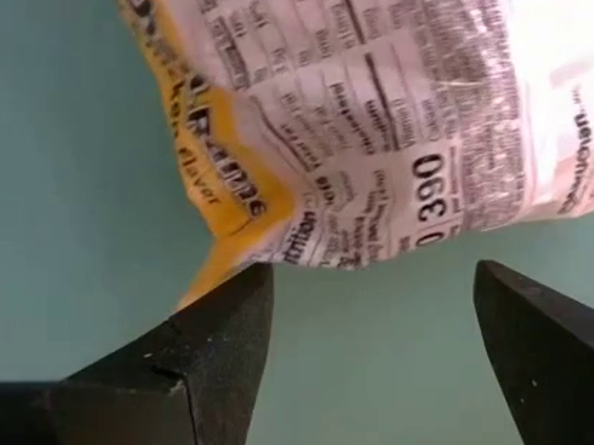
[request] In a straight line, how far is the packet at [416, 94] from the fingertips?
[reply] 5.0 cm
